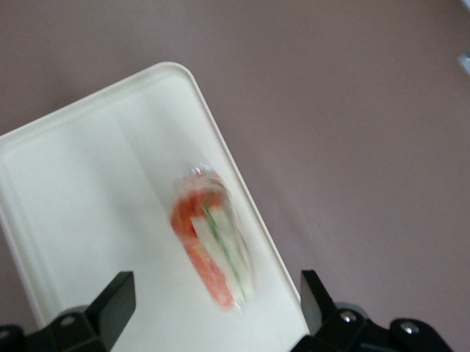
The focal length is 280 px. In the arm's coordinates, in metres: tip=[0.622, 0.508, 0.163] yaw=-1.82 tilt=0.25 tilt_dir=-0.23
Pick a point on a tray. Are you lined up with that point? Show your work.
Tray: pixel (89, 171)
Where the gripper would land: (230, 245)
Offset right in the image ≈ -0.166 m
Offset up in the image ≈ 0.083 m
Image right, in the arm's axes = (cos(yaw), sin(yaw)) = (cos(-1.82), sin(-1.82)) = (-0.247, -0.969)
Image up, in the arm's axes = (-sin(yaw), cos(yaw)) = (0.969, -0.247)
Move = offset right × image right + offset up × image up = -0.166 × (-0.247, -0.969) + 0.083 × (0.969, -0.247) = (0.121, 0.140) m
New position = tip + move = (0.622, 0.508) + (0.121, 0.140) = (0.743, 0.648) m
Length of the move = √(0.121² + 0.140²) = 0.185 m
Lined up (within 0.02 m)? 0.185 ≥ 0.02, so no
